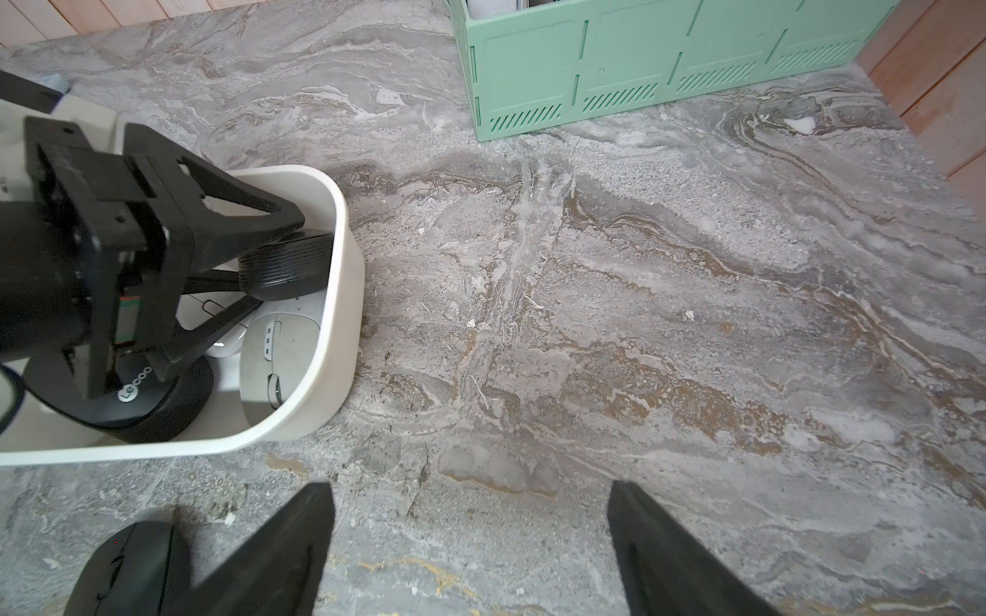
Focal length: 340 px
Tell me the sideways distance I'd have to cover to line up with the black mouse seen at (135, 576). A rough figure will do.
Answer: left: 18 cm
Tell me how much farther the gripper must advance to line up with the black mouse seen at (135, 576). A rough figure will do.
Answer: 4 cm
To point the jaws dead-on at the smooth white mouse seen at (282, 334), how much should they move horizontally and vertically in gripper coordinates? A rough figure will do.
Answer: left: 12 cm / down: 2 cm
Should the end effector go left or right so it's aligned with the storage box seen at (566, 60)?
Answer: right
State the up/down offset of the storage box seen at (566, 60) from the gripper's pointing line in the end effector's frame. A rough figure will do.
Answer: up: 12 cm
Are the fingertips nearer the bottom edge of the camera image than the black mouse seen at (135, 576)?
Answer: no
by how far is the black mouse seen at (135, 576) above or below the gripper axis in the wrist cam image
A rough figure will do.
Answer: down: 11 cm
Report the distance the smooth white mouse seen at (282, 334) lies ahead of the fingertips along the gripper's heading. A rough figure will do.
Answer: 12 cm
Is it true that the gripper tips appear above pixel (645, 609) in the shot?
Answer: yes
